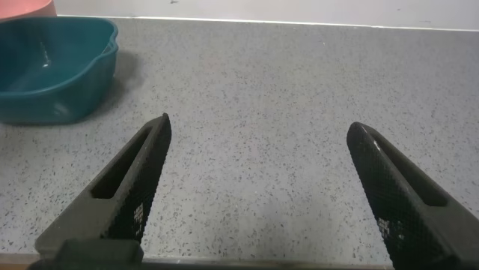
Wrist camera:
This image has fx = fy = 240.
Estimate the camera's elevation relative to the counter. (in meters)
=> 0.238 m
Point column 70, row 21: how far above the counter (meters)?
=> 0.076 m
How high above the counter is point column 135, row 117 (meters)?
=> 0.000 m
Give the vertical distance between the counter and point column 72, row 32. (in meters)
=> 0.059 m
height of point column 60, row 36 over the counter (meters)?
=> 0.053 m
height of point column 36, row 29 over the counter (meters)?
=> 0.066 m
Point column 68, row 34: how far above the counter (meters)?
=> 0.056 m
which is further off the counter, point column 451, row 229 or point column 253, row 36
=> Point column 451, row 229
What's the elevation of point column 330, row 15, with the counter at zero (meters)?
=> 0.022 m
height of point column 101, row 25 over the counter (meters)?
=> 0.076 m
